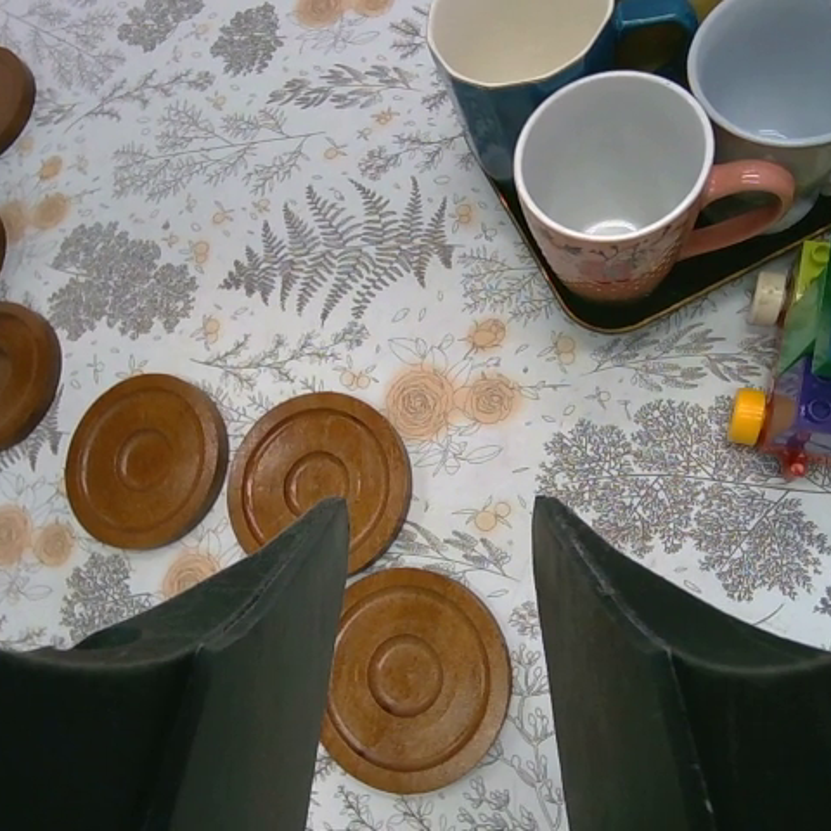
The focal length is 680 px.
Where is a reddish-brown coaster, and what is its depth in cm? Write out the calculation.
Position in the image: (151, 445)
Endpoints: (106, 543), (185, 383)
Size in the image = sqrt((185 - 106)^2 + (543 - 383)^2) = 178 px
Physical size ≈ 10.8 cm
Distance = focal length * physical size / size in the image = 680 * 10.8 / 178 = 41.3 cm
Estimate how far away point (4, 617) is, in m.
0.425
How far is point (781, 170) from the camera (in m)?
0.281
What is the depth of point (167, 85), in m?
0.503
